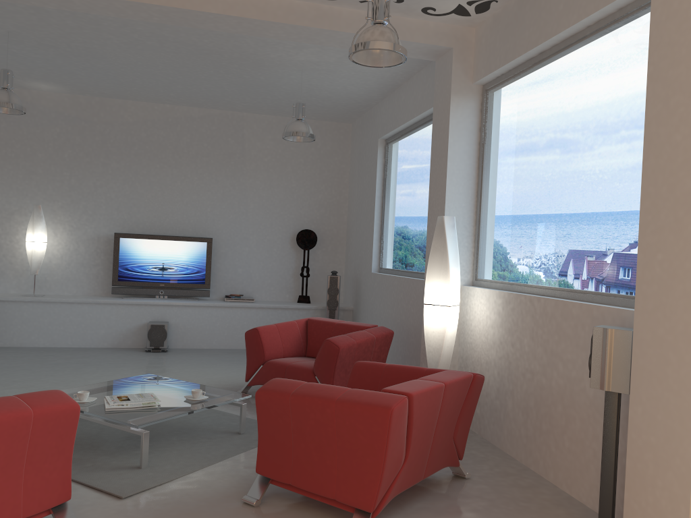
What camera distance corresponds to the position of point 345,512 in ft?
10.8

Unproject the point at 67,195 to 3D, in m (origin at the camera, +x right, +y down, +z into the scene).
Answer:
(-3.96, -0.90, 8.50)

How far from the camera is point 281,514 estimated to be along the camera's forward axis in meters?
3.24

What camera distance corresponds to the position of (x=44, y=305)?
7.91m

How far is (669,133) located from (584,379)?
1.56m

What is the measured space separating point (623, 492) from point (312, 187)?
6.86 m

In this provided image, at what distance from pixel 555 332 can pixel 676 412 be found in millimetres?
1281

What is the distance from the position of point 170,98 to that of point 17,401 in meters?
6.51

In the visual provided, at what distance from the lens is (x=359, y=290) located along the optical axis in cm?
863

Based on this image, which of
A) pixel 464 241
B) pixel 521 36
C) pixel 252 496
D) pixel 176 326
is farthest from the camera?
pixel 176 326

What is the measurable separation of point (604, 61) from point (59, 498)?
13.1 ft

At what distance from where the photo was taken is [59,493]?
9.56 feet

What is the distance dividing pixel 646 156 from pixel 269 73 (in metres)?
5.01

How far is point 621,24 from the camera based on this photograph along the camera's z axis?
3655 mm

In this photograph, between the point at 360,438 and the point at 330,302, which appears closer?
the point at 360,438

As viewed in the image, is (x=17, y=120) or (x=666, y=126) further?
(x=17, y=120)

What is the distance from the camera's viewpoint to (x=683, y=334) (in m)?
2.68

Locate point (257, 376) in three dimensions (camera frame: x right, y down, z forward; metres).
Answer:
(-0.84, 1.11, 5.69)

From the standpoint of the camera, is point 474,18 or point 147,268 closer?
point 474,18

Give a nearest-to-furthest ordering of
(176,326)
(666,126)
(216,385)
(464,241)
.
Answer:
(666,126) → (464,241) → (216,385) → (176,326)

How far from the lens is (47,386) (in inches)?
228

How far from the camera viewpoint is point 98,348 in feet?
26.3

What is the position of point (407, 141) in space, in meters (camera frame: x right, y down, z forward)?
(0.76, -1.43, 7.32)
